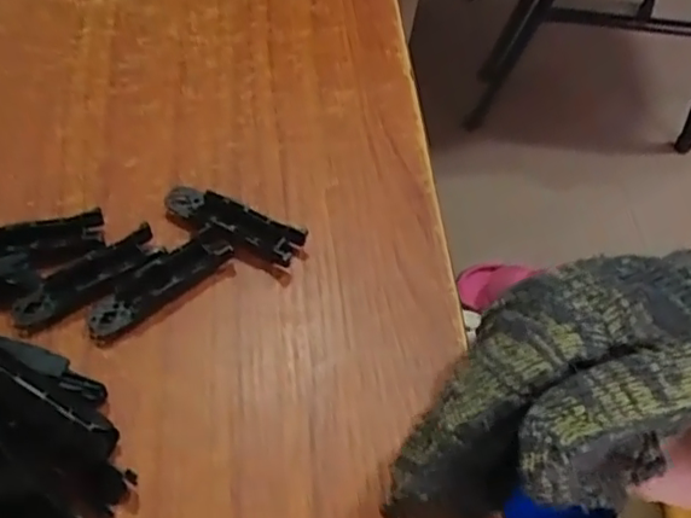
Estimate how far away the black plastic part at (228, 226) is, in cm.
30.5
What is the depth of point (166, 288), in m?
0.284
